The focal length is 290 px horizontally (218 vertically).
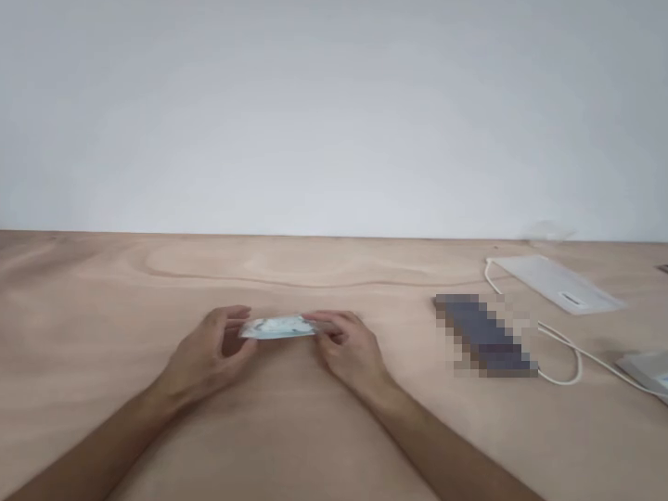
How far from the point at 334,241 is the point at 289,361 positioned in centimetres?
35.9

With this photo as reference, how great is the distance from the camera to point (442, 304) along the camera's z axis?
19.87 inches

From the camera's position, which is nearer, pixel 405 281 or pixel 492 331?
pixel 492 331

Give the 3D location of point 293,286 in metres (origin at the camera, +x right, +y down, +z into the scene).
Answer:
(-0.072, 0.083, 0.502)

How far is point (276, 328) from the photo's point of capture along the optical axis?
384 millimetres

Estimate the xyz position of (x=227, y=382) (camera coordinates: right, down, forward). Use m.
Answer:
(-0.113, 0.183, 0.298)

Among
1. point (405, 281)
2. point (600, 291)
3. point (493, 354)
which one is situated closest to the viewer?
point (493, 354)

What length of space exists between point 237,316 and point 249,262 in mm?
197

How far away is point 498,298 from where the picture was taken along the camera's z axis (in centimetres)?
55.6

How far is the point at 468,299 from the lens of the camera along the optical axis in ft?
1.687

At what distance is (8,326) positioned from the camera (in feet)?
1.085

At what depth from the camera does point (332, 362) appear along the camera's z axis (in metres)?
0.342

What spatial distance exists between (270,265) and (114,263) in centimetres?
27.8

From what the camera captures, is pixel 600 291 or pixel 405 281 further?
pixel 600 291

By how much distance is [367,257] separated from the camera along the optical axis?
0.618 meters

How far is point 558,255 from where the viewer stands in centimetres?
76.5

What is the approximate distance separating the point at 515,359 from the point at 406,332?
149 mm

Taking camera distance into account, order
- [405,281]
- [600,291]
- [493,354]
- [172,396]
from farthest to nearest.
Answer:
[600,291] → [405,281] → [493,354] → [172,396]

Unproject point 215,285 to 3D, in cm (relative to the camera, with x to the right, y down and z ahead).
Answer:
(-19.8, 7.8, 46.9)

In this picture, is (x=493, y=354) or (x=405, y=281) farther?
(x=405, y=281)

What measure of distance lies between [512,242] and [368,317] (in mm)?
536

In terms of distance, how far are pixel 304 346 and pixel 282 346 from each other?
0.030m

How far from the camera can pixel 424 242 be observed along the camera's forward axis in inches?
28.30
